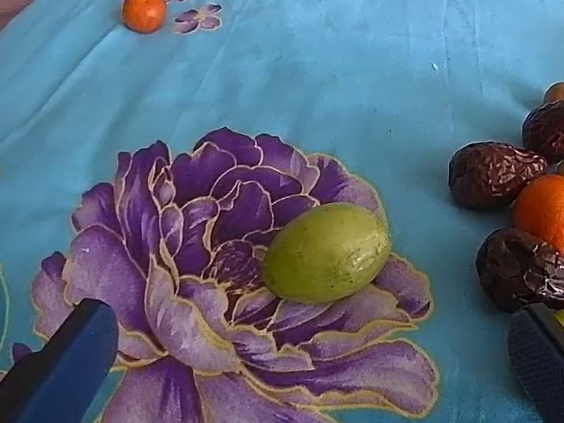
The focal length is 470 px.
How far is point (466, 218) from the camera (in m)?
0.213
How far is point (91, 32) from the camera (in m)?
0.340
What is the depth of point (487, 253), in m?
0.173
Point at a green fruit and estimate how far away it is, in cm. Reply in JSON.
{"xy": [326, 252], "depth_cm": 17.4}
